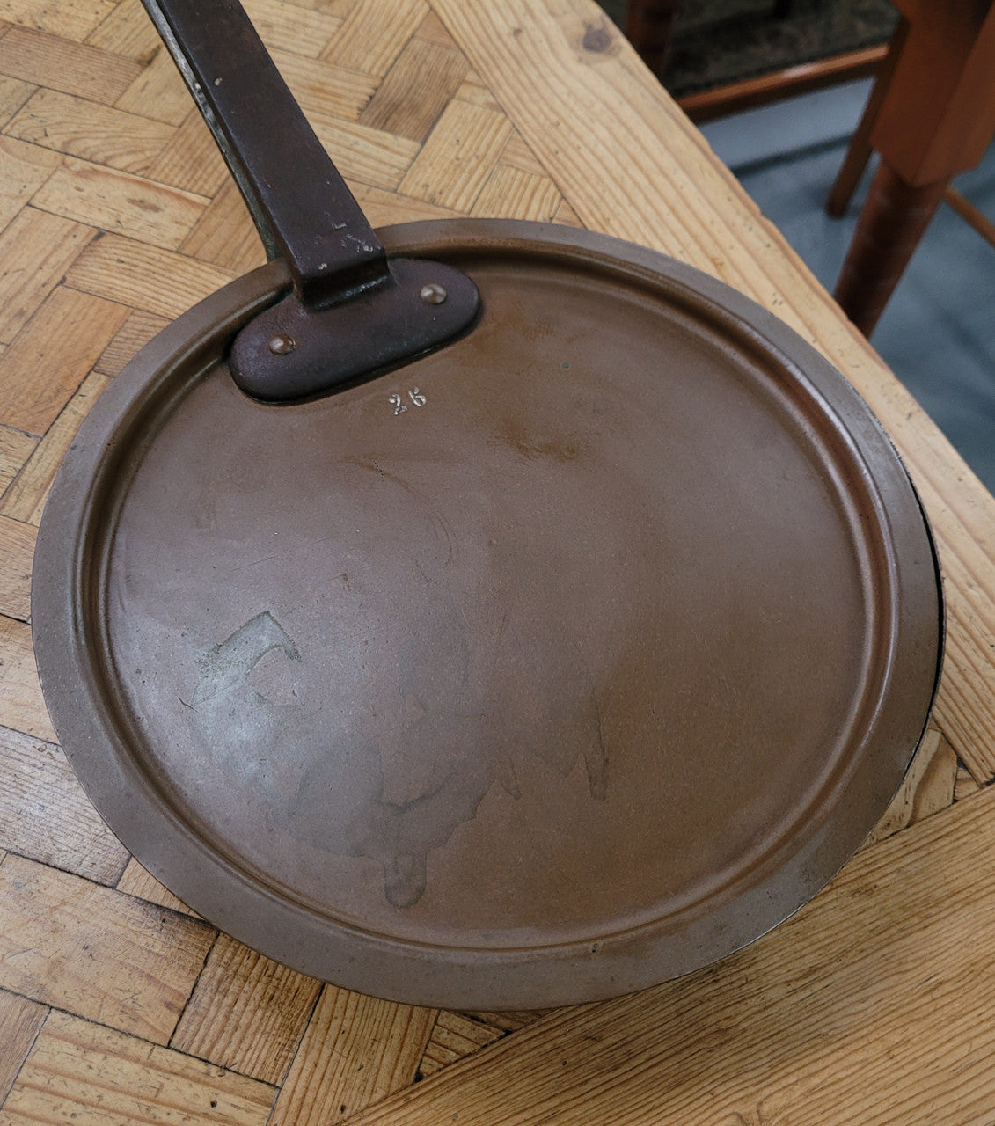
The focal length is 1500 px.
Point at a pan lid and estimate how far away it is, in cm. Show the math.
Position in the image: (492, 633)
Opposite edges: (40, 660), (938, 599)
Size in pixels = √((938 − 40)² + (660 − 599)²) = 900 px
Real size ≈ 27.5 cm
Depth = focal length × real size / size in pixels = 1500 × 27.5 / 900 = 45.8 cm
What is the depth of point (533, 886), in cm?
43.2
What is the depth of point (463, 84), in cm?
60.8
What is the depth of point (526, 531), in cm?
47.4
